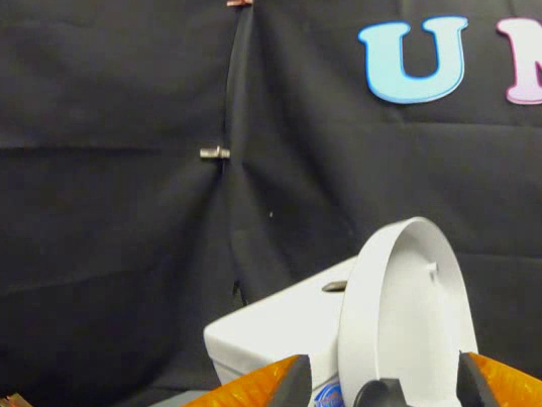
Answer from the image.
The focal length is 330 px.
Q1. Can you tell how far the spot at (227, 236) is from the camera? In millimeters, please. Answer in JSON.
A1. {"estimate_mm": 1161}

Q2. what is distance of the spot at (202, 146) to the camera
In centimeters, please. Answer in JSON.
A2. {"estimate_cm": 108.5}

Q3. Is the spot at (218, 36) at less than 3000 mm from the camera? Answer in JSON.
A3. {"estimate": true}

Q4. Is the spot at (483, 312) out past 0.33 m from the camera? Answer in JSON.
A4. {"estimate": true}

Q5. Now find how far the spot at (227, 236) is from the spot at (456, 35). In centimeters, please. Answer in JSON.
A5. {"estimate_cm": 103.9}

